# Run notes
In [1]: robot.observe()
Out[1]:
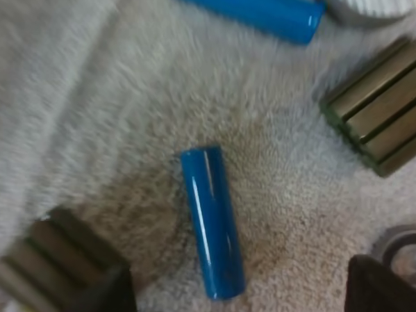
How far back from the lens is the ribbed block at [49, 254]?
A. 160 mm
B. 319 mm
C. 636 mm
A.

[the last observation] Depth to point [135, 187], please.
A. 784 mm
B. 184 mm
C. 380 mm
B.

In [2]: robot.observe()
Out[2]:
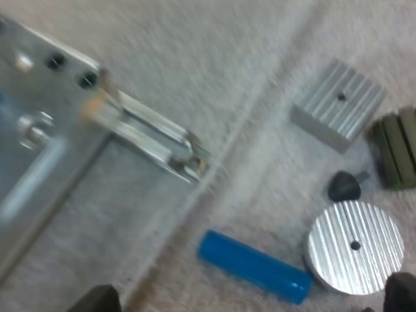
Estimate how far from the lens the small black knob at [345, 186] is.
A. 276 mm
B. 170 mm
A.

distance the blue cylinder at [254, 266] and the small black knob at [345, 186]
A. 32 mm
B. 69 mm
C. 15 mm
B.

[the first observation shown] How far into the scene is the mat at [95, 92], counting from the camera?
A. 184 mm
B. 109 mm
A.

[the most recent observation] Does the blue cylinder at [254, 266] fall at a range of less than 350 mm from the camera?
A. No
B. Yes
B.

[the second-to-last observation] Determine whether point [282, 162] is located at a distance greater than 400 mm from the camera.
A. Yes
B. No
B.

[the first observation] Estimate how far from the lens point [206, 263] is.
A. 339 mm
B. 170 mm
B.

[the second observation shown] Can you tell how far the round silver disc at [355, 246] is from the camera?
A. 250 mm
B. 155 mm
A.

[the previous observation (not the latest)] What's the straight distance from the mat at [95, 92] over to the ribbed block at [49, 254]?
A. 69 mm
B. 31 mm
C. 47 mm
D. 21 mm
A.

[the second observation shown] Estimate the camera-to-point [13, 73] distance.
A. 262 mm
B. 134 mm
A.

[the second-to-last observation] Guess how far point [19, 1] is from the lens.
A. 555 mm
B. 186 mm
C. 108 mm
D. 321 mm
B.

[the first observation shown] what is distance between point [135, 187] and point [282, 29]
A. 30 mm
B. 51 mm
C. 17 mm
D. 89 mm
D.

